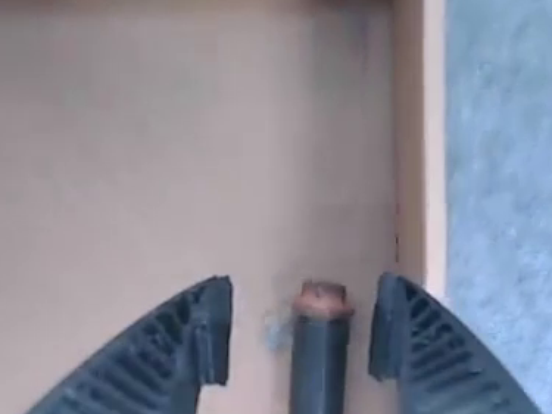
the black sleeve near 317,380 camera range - 21.3 centimeters.
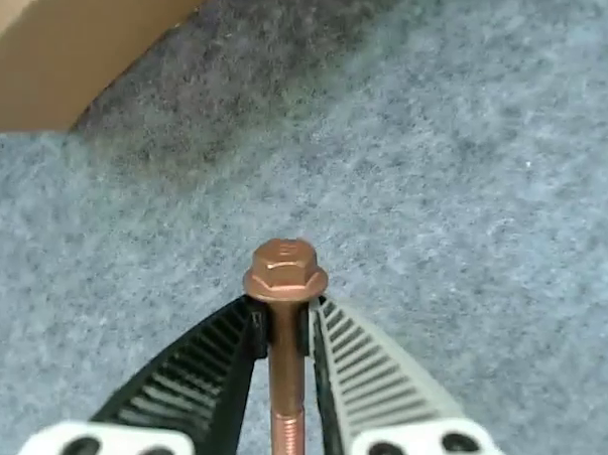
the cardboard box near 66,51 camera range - 10.8 centimeters.
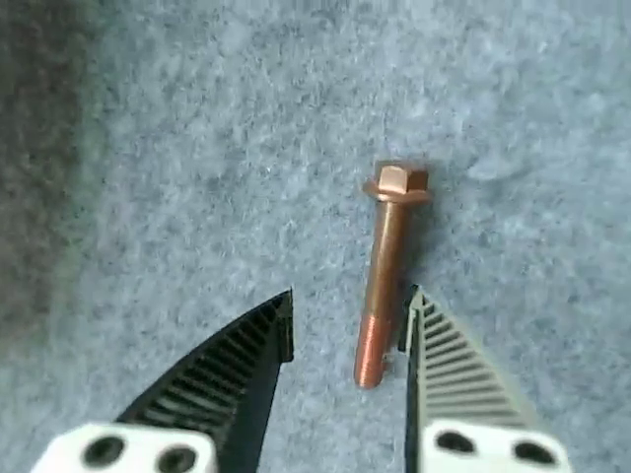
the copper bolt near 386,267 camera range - 13.2 centimeters.
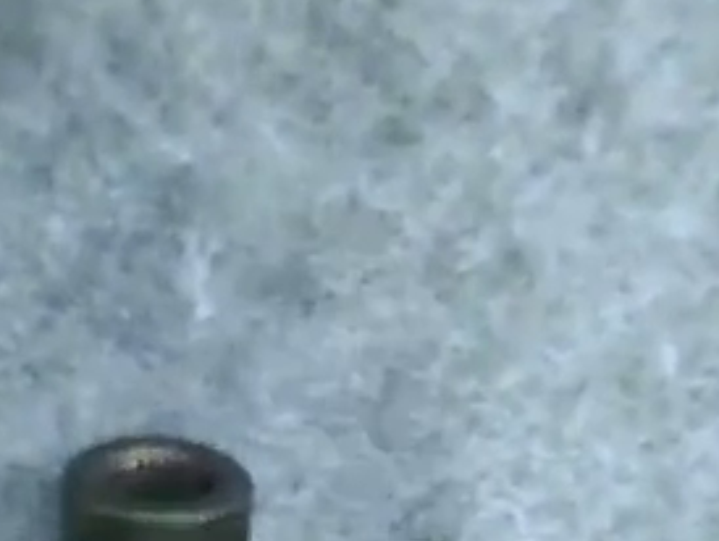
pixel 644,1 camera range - 11.0 centimeters.
